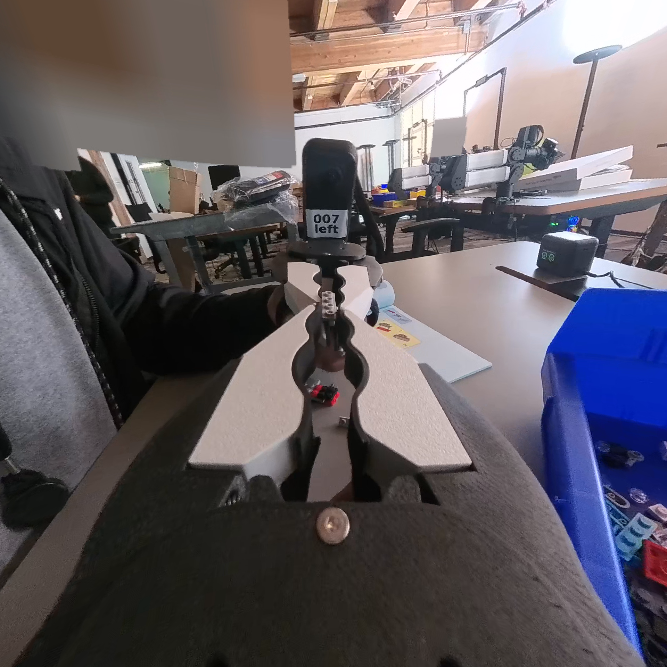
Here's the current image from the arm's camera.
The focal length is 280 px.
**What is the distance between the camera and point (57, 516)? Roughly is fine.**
Its depth is about 8 in.

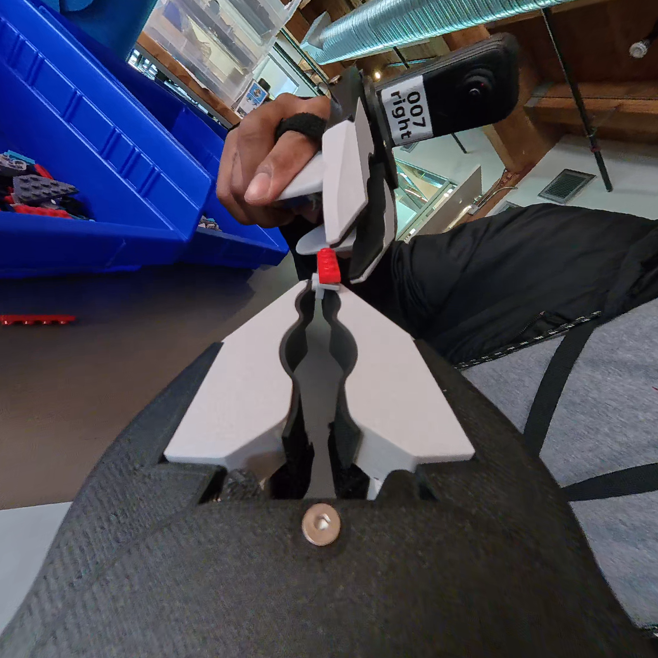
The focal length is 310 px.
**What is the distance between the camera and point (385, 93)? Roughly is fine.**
Its depth is about 8 in.

